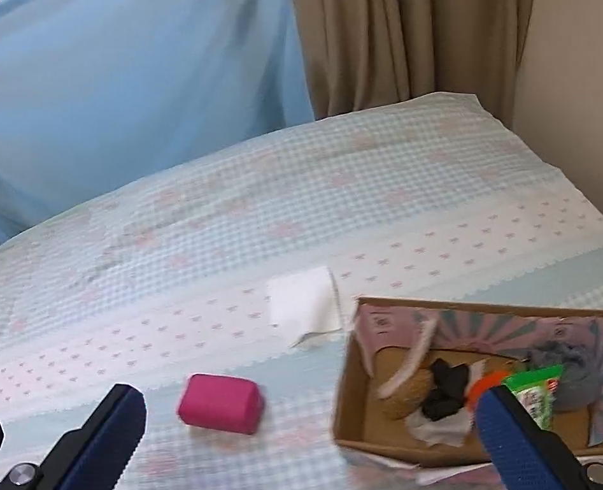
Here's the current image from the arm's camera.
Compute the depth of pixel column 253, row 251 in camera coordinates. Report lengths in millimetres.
656
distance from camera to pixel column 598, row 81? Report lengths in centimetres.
63.2
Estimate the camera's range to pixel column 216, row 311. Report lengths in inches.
23.0
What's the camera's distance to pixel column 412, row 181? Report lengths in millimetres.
697
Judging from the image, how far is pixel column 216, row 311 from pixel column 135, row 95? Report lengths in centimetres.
69.1
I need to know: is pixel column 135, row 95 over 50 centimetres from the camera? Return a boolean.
true
